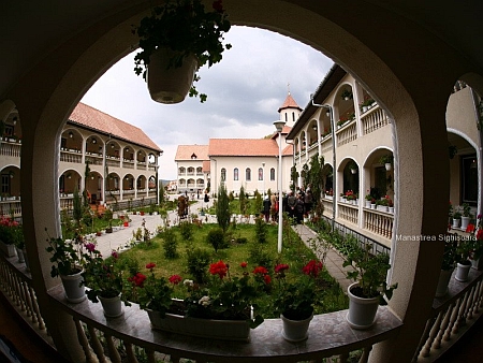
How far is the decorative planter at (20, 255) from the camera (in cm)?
295.2
